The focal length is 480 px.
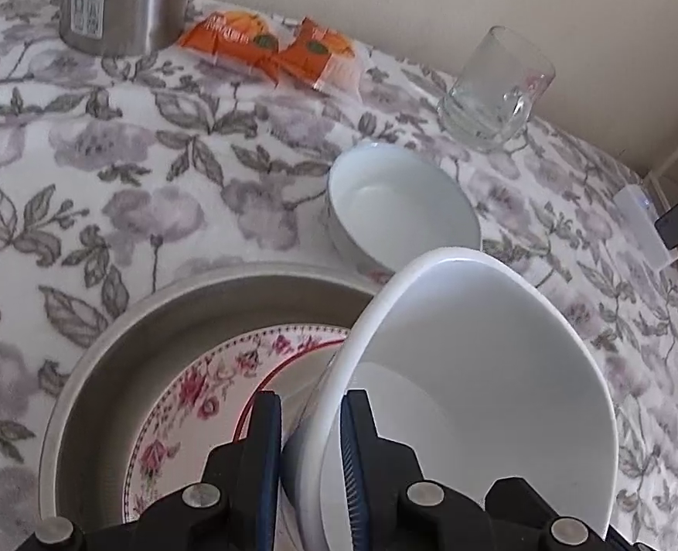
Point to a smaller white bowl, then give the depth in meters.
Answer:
[396, 208], 0.338 meters

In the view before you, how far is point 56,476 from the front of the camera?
15.3 cm

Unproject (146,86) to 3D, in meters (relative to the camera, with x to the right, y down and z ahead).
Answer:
(-0.157, -0.158, 0.349)

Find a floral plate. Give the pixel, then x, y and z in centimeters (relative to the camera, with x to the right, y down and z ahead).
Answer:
[184,417], at (-7.0, 6.5, 20.2)

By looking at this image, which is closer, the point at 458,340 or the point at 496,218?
the point at 458,340

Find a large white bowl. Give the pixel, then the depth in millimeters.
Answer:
[470, 394], 167 millimeters

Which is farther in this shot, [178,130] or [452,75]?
[452,75]

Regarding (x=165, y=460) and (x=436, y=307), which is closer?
(x=436, y=307)

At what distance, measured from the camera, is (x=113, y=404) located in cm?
19.0

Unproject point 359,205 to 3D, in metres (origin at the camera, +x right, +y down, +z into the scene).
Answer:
(0.014, -0.048, 0.325)

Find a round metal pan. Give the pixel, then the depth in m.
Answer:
[122, 355], 0.197 m

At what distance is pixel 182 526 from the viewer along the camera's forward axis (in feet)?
0.221

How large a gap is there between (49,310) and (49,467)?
0.371 ft

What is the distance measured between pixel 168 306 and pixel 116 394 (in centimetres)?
4.9

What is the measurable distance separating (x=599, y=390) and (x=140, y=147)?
31.6cm

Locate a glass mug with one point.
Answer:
[497, 88]

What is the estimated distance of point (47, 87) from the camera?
12.22 inches

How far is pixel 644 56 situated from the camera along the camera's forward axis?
0.517 m

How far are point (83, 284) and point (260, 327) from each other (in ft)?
0.380

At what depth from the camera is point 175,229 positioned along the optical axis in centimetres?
29.5

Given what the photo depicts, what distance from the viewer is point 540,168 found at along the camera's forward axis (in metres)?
0.503

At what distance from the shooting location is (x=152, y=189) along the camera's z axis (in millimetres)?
305
